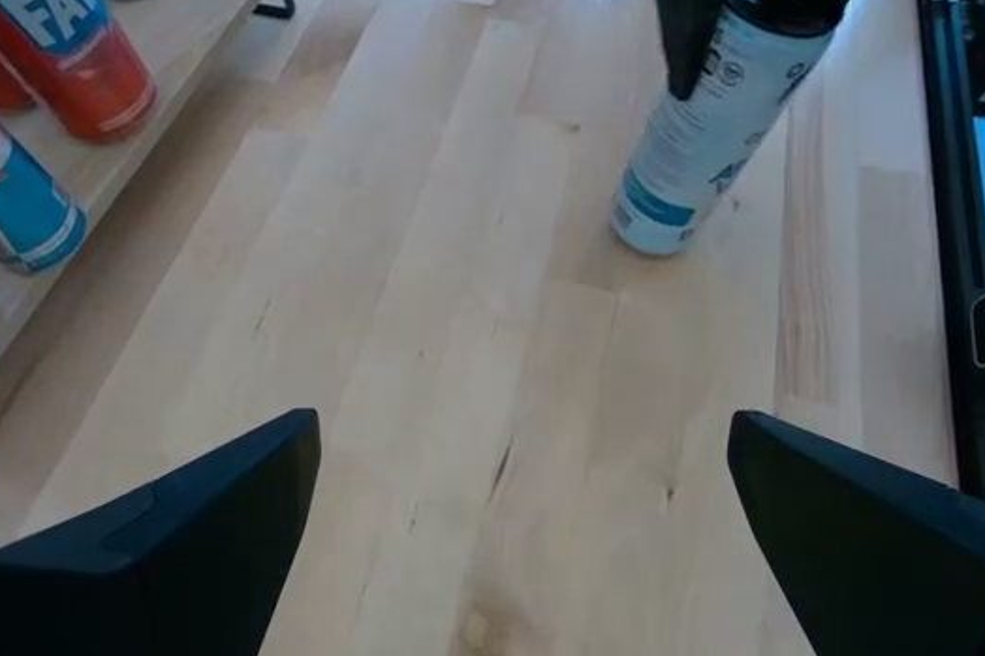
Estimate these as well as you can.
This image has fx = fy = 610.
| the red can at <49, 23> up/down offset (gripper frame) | 9.7 cm up. |
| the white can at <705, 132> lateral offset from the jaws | 10.4 cm to the right. |
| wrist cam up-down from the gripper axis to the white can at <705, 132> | 4.5 cm up. |
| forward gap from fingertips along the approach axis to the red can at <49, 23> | 24.7 cm. |
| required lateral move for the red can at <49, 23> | Left. |
